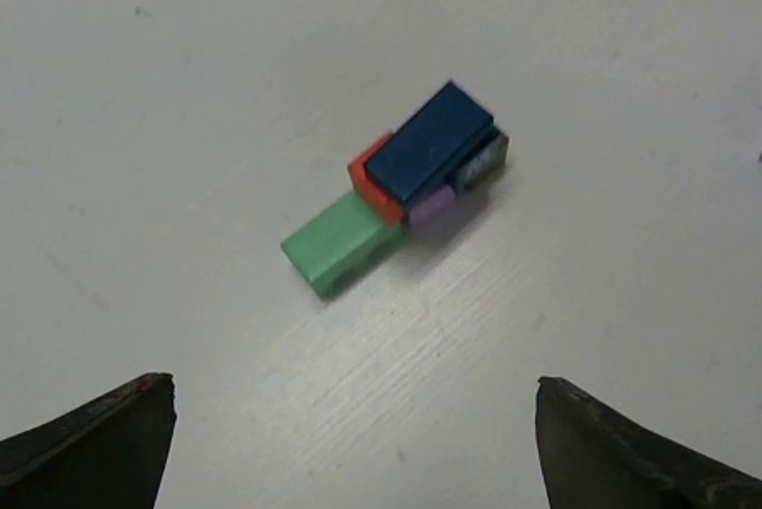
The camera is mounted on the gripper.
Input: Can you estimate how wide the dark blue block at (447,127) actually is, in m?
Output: About 0.032 m
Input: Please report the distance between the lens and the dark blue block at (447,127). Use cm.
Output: About 30.6 cm
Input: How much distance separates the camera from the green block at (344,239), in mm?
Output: About 348 mm
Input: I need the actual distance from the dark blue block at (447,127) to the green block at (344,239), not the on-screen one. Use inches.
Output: About 3.2 in
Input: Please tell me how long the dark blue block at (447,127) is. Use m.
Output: About 0.060 m
